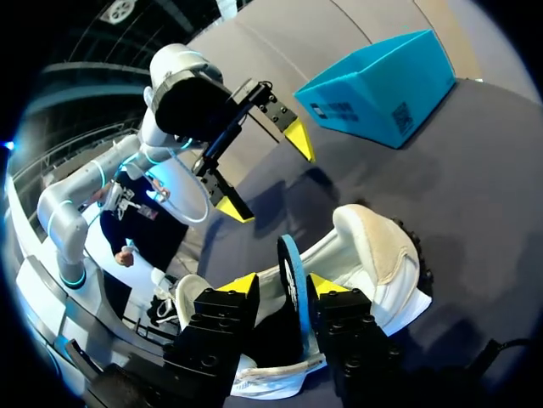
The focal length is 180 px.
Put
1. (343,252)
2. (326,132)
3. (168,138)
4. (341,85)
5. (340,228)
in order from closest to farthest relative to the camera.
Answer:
(340,228), (343,252), (341,85), (168,138), (326,132)

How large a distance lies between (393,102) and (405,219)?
17.8 centimetres

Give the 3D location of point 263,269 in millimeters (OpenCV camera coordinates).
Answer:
(-37, 111, 312)

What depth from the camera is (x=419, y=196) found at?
176 millimetres

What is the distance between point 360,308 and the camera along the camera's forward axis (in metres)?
0.070

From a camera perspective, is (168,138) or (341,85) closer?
(341,85)

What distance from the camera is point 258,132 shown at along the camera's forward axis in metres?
1.437

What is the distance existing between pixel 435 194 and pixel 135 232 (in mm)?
1274

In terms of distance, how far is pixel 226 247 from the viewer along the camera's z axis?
489 millimetres

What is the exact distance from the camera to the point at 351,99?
24.6 centimetres

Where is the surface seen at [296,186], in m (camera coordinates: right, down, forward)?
(0.030, -0.052, 0.415)

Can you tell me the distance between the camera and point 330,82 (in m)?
0.249

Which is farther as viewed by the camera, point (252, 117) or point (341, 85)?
point (252, 117)

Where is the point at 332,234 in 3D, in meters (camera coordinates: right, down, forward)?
(0.037, 0.019, 0.131)

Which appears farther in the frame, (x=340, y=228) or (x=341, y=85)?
(x=341, y=85)

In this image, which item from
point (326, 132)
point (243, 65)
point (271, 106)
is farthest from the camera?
point (243, 65)

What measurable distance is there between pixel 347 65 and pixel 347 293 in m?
0.672

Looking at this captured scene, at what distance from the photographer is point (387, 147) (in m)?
0.266

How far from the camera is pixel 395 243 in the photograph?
0.271 feet

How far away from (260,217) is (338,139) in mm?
280

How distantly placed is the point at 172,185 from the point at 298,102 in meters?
1.515

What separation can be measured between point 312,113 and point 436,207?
45.5cm

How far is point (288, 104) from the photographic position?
55.20 inches
